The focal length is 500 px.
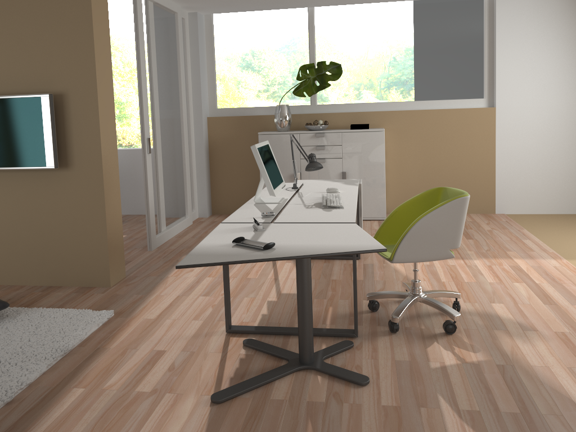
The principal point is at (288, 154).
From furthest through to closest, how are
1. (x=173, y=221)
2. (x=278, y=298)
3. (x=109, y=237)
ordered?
(x=173, y=221) → (x=109, y=237) → (x=278, y=298)

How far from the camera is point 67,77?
3823 millimetres

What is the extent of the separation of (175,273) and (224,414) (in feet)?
6.99

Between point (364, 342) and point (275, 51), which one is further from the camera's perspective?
point (275, 51)

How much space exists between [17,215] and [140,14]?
7.07 ft

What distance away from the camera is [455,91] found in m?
6.13

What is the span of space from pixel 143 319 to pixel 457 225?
6.93 feet

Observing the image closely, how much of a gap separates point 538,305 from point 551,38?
3.73 m

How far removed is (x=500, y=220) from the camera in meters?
5.74

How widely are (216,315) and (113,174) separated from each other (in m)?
1.48

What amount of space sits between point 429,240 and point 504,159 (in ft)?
11.7

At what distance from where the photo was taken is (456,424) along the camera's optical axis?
82.5 inches

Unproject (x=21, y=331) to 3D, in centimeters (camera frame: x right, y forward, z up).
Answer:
(-166, 308, -110)

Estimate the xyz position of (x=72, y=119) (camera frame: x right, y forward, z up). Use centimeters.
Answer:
(-168, 385, 27)

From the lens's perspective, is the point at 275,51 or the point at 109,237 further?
the point at 275,51

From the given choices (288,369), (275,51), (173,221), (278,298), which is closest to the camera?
(288,369)

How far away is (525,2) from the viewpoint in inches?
229

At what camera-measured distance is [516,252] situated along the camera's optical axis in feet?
14.7

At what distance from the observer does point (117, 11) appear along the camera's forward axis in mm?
12998

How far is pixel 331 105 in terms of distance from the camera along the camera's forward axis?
6355 mm

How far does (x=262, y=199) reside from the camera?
3636 mm

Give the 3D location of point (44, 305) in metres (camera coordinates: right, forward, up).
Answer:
(-1.77, 3.59, -1.10)

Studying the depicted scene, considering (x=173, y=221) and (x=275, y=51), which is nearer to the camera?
(x=173, y=221)
